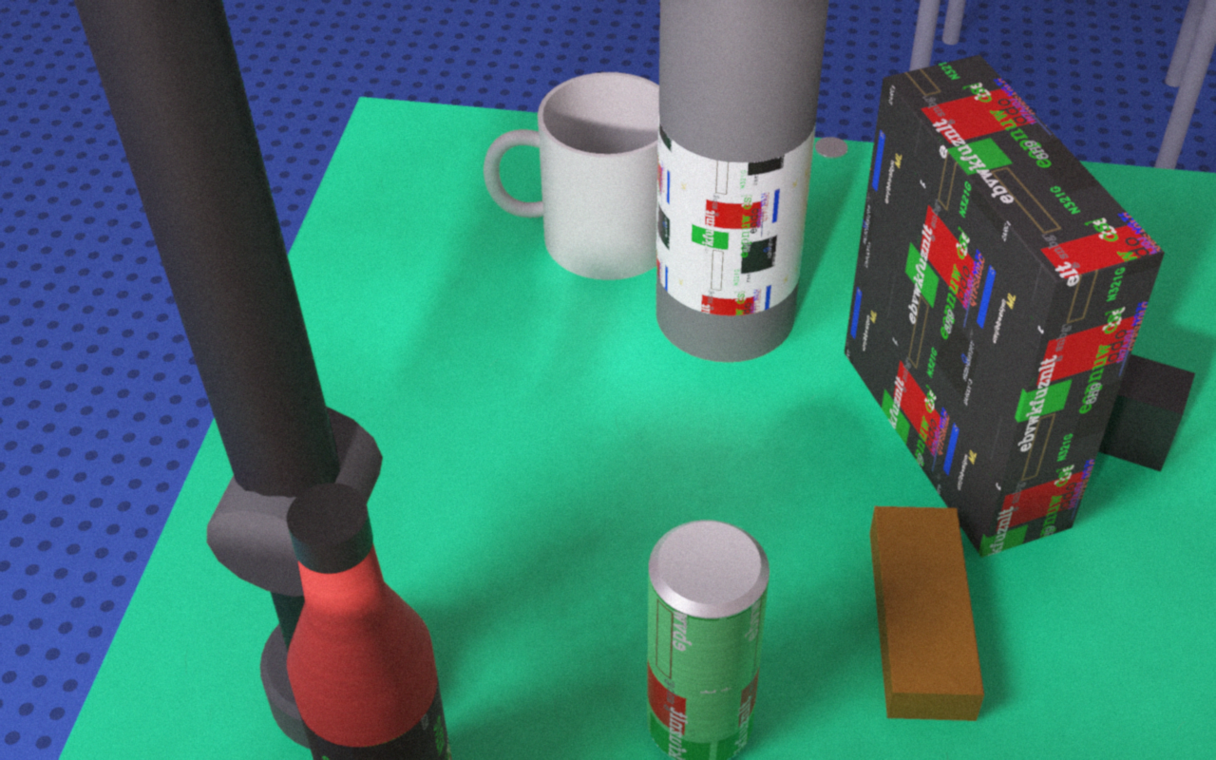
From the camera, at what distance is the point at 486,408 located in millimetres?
917

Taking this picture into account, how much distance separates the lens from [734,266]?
88.3cm

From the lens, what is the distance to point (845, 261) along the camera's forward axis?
3.289 ft

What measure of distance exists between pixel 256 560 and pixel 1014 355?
36.8 cm

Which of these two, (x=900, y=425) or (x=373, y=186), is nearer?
(x=900, y=425)

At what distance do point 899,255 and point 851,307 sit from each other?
8.5 centimetres

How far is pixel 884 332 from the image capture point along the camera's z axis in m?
0.88

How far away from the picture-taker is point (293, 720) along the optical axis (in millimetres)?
741

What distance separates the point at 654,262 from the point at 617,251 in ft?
0.11

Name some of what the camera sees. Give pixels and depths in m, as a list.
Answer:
- box (993, 300): 0.747 m
- block (924, 615): 0.781 m

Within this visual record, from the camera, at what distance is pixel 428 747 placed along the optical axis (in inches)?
25.96

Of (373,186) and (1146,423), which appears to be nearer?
(1146,423)

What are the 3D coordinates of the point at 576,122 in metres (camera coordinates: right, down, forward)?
(-0.021, -0.168, 0.997)

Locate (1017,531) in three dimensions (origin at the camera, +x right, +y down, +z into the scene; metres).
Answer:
(0.222, 0.082, 0.830)

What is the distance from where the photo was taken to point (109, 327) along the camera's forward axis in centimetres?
221.5

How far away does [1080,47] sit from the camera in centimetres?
266.4

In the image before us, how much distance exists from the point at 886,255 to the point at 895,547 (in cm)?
16.2

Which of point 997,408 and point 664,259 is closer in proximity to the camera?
point 997,408
